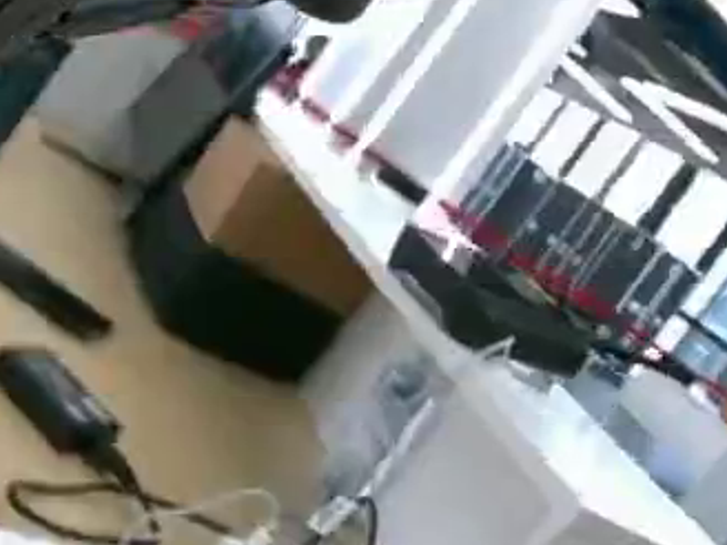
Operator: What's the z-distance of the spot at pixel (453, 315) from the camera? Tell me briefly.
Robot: The camera is 70.9 centimeters from the spot at pixel (453, 315).
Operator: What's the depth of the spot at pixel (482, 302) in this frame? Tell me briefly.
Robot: Depth: 70.9 centimeters.
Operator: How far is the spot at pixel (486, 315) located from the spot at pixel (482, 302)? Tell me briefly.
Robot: About 1.1 centimeters apart.
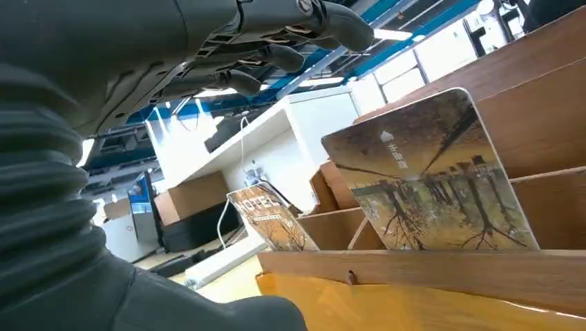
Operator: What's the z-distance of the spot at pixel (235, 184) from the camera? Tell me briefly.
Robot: The camera is 105.0 centimeters from the spot at pixel (235, 184).
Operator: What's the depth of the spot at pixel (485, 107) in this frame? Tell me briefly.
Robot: Depth: 16.4 centimeters.
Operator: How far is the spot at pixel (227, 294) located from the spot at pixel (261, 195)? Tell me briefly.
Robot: About 26.0 centimeters apart.
